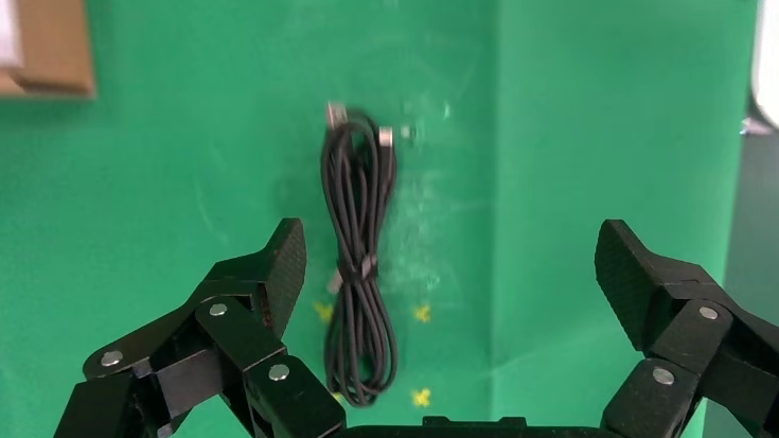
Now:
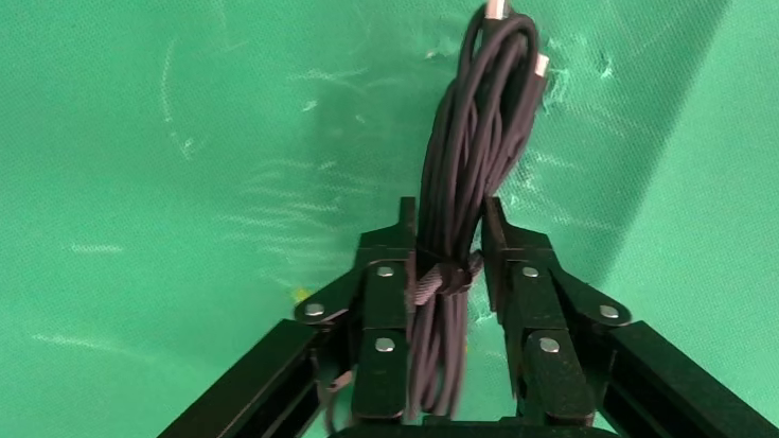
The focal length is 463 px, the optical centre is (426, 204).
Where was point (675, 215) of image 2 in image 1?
[525, 180]
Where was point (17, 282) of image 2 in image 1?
hidden
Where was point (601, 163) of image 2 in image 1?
[465, 165]
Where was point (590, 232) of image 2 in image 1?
[476, 208]
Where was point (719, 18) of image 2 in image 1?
[499, 57]
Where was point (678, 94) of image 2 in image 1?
[494, 108]
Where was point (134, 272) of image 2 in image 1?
hidden
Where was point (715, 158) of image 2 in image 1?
[535, 137]
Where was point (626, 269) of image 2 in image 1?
[509, 223]
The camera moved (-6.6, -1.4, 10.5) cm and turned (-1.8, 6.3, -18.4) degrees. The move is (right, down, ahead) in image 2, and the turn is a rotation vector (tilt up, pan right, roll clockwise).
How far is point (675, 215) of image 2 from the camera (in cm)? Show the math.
Same point in image 1: (525, 180)
Lens distortion: small
Without the rotation = (525, 180) rotated by (1.8, -6.3, 18.4) degrees = (478, 190)
Parallax in x = 478 - 675 = -197 px
Pixels from centre = 478 - 426 = 52 px
Depth = (focal length · move right - pixels from centre · move ahead) / parallax = (463 · (-6.6) - 52 · 10.5) / (-197) = (-3055.8 - 546) / (-197) = -3601.8 / (-197) = 18.3 cm
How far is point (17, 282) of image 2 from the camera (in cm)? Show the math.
Same point in image 1: hidden, so can't triangulate
Depth ≈ 18.0 cm
